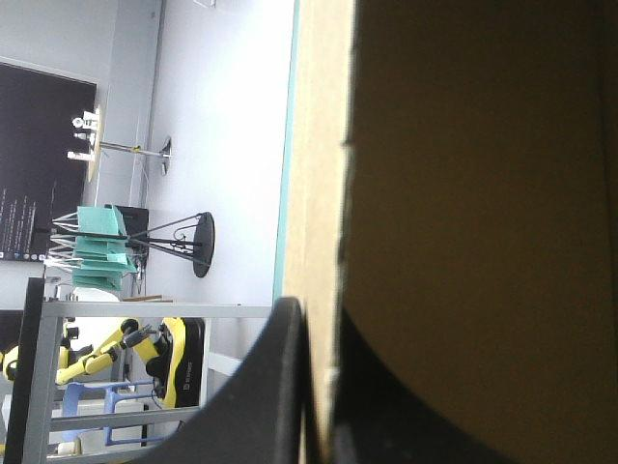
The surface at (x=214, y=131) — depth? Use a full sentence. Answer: The surface at (x=214, y=131) lies at roughly 3.15 meters from the camera.
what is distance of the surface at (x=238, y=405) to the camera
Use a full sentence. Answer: Seen from the camera, the surface at (x=238, y=405) lies at a depth of 0.07 meters.
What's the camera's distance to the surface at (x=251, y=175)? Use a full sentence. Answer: From where the picture was taken, the surface at (x=251, y=175) is about 2.63 meters away.
